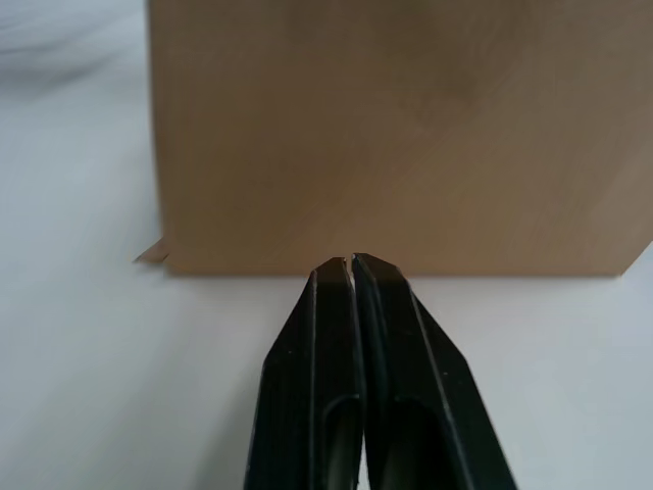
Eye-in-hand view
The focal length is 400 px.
Tell me if the surface at (432, 141) is beyond 20 cm from the camera. Answer yes or no. no
Tell me if the surface at (216, 21) is beyond 20 cm from the camera. Answer yes or no. no
Tell me if the surface at (397, 272) is beyond 6 cm from the camera. Answer yes or no. yes
Tell me if the surface at (137, 279) is beyond 10 cm from the camera. Answer yes or no. yes
